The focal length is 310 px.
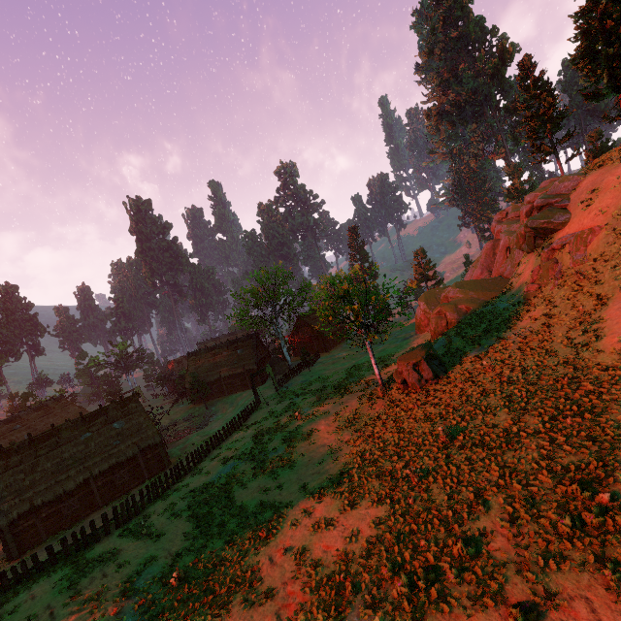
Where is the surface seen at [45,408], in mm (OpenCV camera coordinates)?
(-39262, 14427, 45938)

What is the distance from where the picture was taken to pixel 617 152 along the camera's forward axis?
23.4m

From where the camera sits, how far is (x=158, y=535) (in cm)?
1759

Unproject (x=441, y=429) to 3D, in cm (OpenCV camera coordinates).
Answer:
(664, 600, 1568)

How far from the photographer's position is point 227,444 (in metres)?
28.1

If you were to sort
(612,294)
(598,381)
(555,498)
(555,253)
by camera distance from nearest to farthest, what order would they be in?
(555,498) < (598,381) < (612,294) < (555,253)

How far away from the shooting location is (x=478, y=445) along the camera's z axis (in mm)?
14188

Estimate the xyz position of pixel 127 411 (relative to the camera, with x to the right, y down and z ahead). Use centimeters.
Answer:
(-1938, 1075, 3291)

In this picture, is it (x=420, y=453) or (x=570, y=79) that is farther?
(x=570, y=79)

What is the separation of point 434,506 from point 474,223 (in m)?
76.1

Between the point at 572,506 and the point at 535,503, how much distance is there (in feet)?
3.42

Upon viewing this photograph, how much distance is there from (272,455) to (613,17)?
39.5 metres

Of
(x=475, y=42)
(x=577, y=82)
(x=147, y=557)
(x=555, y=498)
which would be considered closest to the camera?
(x=555, y=498)

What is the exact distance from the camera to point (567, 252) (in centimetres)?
2220

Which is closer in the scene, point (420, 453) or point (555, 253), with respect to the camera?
point (420, 453)

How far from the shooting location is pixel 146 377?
7444cm

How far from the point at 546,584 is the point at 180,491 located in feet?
70.2

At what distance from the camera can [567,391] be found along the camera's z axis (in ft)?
46.7

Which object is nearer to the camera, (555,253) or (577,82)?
(555,253)

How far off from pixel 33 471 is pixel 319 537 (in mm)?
27418

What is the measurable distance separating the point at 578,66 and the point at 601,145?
1052 inches

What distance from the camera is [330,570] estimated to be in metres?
12.3

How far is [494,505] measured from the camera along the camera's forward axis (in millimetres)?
11227
